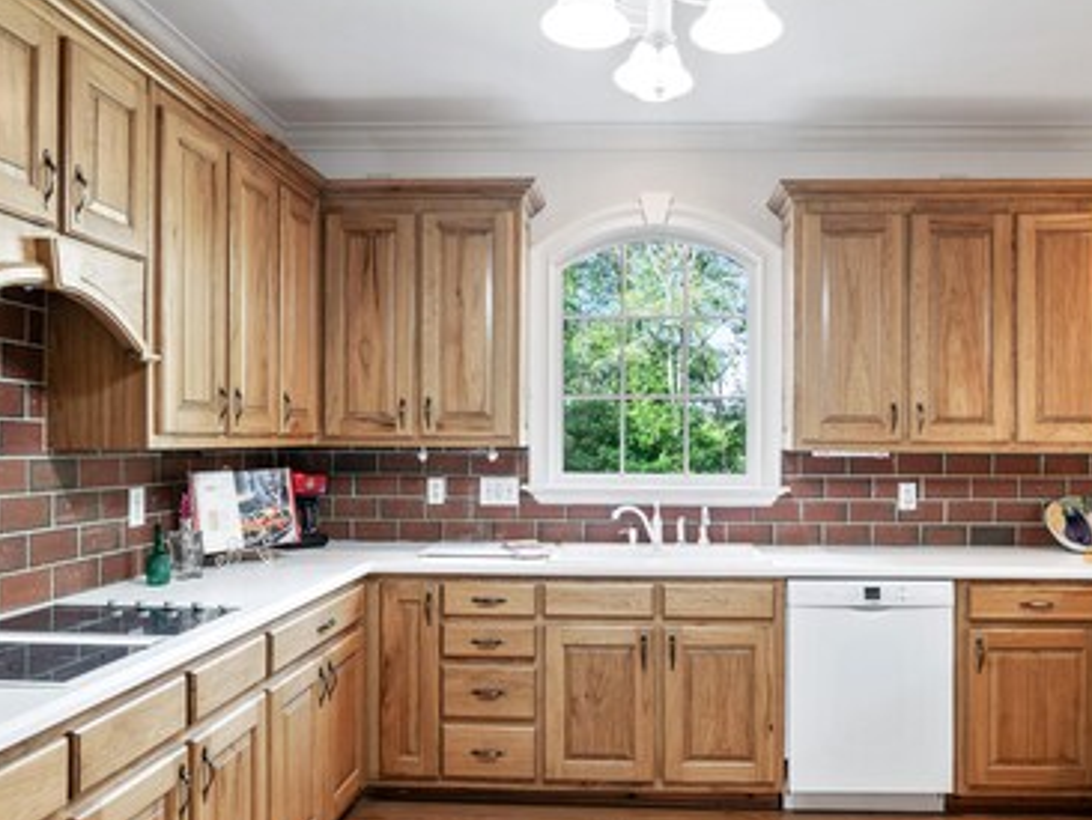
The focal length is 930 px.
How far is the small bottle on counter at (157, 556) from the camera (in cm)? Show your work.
Opposite edges: (162, 527), (156, 586)
Real size ≈ 18.0 cm
Size in the image = sqrt((162 - 156)^2 + (586 - 527)^2) = 59 px
Depth = focal length * real size / size in the image = 930 * 18.0 / 59 = 283.7 cm
